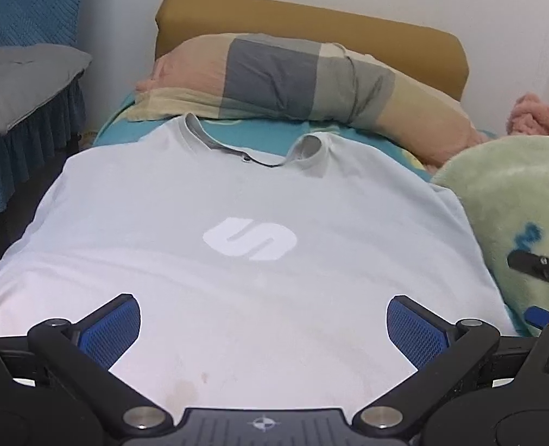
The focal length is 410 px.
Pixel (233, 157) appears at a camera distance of 21.7 inches.
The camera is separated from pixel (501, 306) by 14.8 inches.
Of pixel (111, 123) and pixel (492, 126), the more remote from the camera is pixel (492, 126).
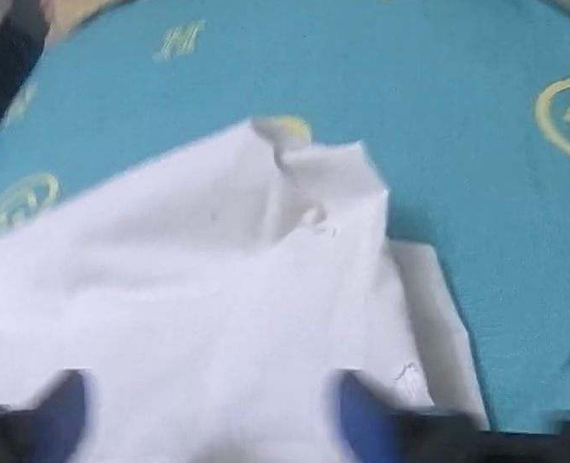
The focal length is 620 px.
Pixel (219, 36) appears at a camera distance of 19.9 inches.
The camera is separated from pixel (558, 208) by 10.3 inches.
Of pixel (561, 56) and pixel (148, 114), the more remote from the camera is pixel (148, 114).
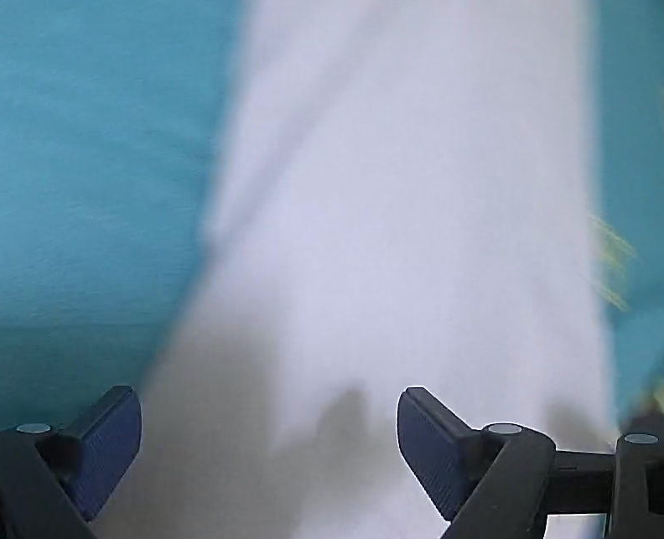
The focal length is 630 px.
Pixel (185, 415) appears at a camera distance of 7.8 inches.
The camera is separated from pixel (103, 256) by 7.8 inches.
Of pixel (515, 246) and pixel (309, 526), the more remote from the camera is pixel (515, 246).
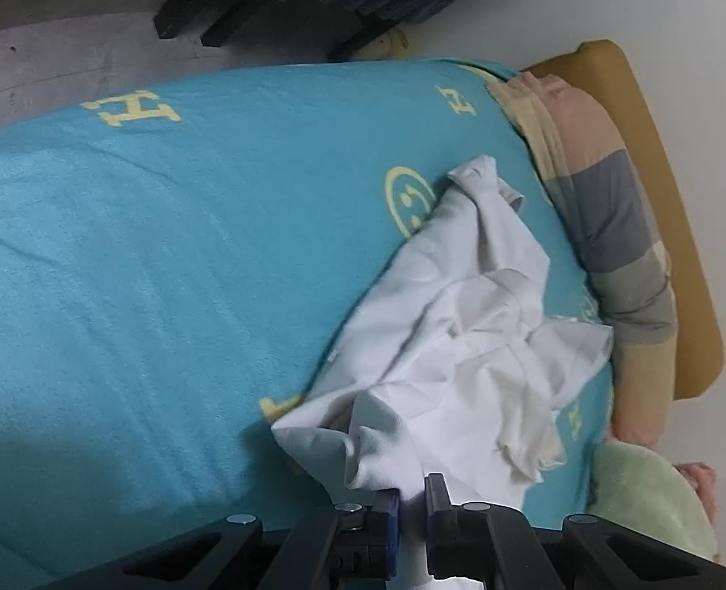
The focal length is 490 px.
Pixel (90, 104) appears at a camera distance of 8.7 inches.
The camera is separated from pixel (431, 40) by 43.7 inches.
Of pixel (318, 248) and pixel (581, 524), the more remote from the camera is pixel (318, 248).
